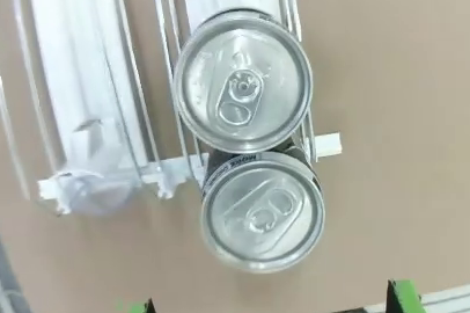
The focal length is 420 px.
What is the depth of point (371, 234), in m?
0.356
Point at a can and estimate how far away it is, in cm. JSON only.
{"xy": [243, 70], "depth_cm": 15.6}
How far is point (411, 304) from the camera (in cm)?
12.1
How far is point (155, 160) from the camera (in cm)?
31.7
